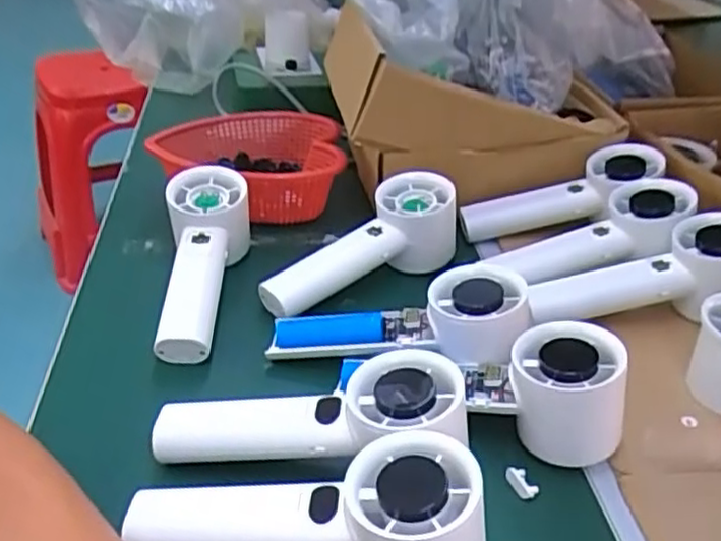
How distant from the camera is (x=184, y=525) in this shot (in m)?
0.324

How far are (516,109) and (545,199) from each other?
0.076 m

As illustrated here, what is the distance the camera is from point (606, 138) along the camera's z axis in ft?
1.909

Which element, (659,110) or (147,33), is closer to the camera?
(659,110)

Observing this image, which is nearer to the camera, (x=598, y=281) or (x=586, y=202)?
(x=598, y=281)

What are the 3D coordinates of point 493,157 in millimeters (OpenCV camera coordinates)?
(104, -89, 568)

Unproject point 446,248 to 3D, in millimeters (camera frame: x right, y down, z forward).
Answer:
(63, -16, 531)

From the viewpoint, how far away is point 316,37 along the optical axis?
0.859 meters

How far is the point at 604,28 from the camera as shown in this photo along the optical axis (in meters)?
0.672

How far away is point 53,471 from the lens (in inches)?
11.91

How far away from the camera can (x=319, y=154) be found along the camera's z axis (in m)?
0.596

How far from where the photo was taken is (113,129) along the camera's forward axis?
1.505 m

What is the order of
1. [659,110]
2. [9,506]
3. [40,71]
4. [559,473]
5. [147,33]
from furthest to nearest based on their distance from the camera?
[40,71] > [147,33] > [659,110] > [559,473] > [9,506]

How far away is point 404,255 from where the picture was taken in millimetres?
527

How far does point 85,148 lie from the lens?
4.862 ft

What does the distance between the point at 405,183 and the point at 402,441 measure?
0.855ft

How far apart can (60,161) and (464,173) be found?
1.188 m

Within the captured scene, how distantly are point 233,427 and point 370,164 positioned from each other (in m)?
0.281

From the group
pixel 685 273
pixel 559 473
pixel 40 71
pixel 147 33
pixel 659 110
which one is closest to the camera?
pixel 559 473

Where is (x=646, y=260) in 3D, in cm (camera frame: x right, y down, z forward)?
(18.9, -0.6, 48.1)

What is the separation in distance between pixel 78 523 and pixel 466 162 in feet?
1.294

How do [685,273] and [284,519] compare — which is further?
[685,273]

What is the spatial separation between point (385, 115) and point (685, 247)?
0.729 feet
